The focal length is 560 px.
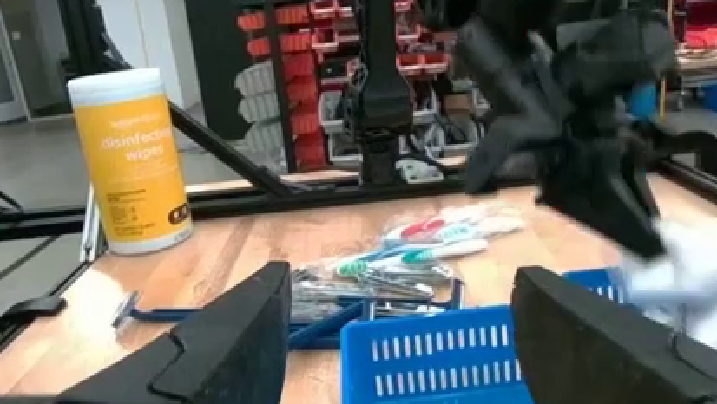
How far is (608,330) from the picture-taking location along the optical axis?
7.7 cm

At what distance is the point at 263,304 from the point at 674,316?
30.8 centimetres

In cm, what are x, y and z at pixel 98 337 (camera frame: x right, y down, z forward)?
(-23.1, 12.0, 49.3)

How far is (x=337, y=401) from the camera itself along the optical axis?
0.380m

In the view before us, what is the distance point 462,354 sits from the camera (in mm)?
366

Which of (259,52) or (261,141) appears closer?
(259,52)

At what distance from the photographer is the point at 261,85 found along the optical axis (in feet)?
10.378

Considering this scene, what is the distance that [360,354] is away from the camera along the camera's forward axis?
358 millimetres

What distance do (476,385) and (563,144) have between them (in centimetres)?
16.3

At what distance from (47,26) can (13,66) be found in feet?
1.617

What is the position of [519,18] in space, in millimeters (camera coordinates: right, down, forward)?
(103, -118, 358)

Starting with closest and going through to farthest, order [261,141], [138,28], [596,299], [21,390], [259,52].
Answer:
[596,299] → [21,390] → [259,52] → [261,141] → [138,28]

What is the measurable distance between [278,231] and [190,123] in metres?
0.189

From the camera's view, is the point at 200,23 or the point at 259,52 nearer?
the point at 259,52

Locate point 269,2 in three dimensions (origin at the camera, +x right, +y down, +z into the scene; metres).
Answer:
(-0.465, -1.044, 2.903)

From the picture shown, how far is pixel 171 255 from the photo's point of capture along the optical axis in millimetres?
660

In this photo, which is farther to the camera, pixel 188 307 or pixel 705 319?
pixel 188 307

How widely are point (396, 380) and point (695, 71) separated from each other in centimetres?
245.1

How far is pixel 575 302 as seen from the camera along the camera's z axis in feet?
0.285

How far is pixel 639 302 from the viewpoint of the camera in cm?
33.3

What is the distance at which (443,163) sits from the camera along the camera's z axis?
0.815 m

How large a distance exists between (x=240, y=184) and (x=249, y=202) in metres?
0.074

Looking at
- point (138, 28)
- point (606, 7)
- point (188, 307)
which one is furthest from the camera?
point (138, 28)
